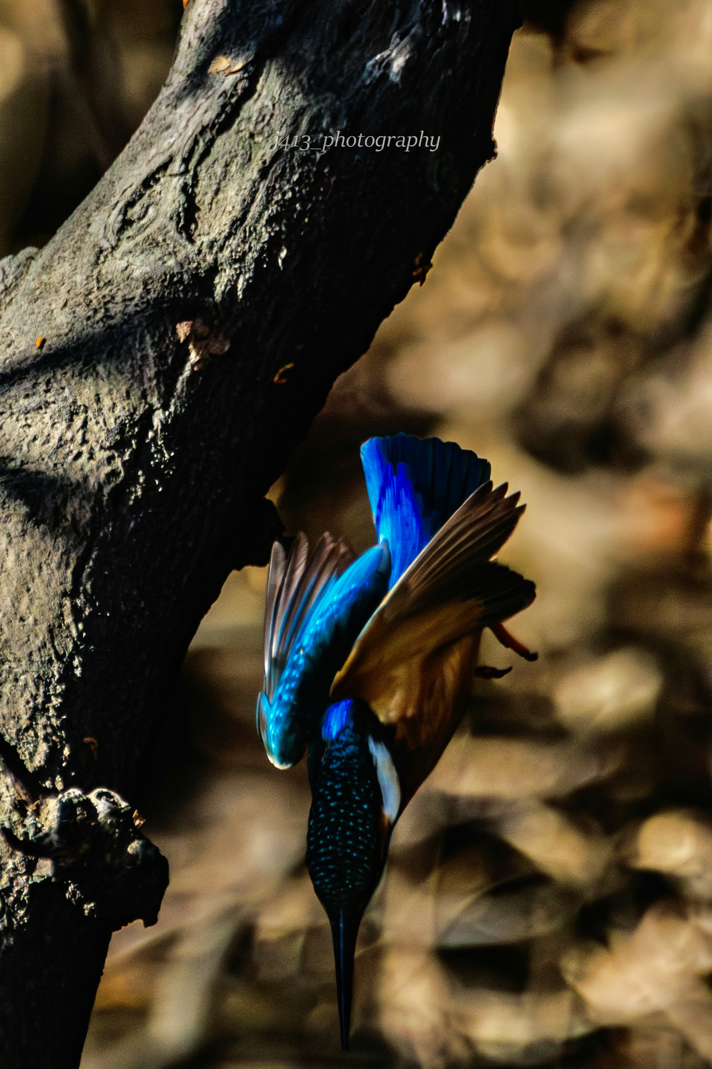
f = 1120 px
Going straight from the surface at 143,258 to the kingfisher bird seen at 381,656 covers thirteen centimetres.
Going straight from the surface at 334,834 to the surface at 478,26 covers twenty-three centimetres.
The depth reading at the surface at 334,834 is twenty-seven centimetres.
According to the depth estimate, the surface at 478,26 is thirty-two centimetres from the camera.
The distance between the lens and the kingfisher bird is twenty-nine centimetres.
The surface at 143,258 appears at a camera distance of thirty-one centimetres.
